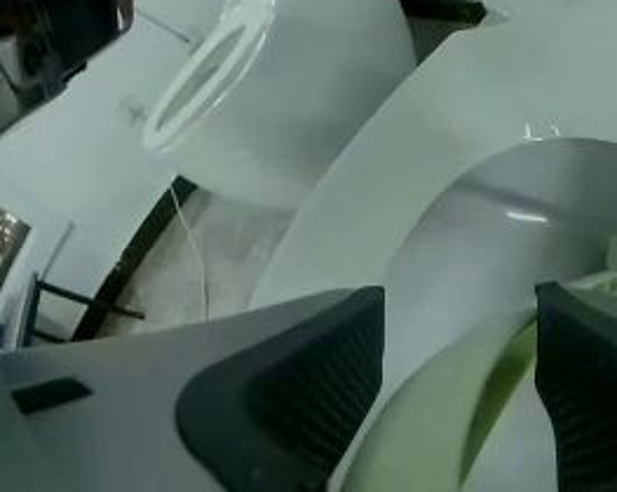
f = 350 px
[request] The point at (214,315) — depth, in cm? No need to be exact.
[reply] Approx. 116 cm
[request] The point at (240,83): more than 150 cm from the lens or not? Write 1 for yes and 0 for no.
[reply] 0
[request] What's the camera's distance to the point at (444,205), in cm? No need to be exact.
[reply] Approx. 25 cm
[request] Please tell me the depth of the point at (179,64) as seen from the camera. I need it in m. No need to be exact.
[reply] Approx. 1.28 m
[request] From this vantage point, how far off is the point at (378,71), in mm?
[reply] Approx. 683 mm
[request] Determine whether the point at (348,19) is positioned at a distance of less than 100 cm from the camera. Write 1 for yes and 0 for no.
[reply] 1
